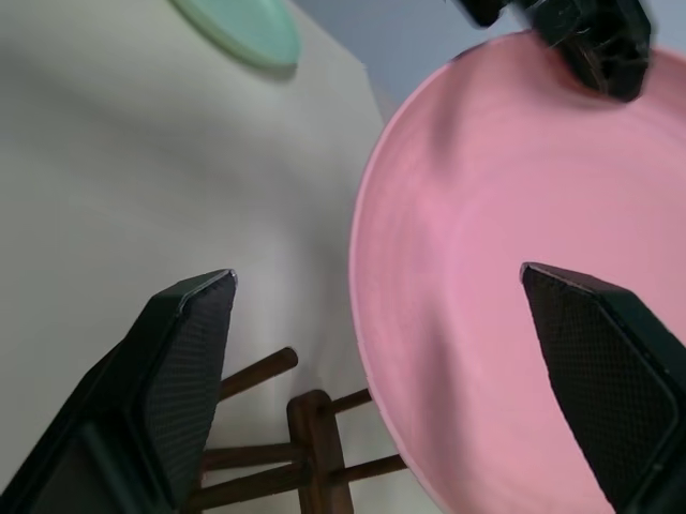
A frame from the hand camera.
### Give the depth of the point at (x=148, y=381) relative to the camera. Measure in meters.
0.060 meters

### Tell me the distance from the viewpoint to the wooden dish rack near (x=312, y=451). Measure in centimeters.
24.3 centimeters

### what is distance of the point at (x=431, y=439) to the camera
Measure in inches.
4.8 inches

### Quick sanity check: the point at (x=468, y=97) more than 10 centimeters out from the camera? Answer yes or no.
yes

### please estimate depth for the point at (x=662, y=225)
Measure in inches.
6.7 inches

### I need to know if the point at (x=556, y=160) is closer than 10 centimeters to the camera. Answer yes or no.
no

